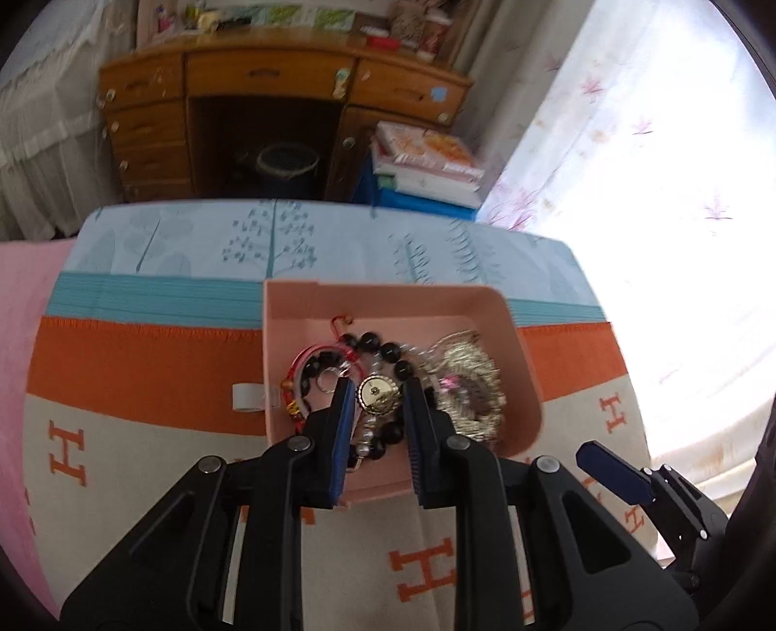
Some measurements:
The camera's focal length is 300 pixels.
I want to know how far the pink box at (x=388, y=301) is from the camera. Roughly 21.6 cm from the viewpoint.
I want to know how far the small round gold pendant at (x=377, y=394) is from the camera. Roughly 12.6 cm from the viewpoint.
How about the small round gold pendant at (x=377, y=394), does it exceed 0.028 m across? Nope
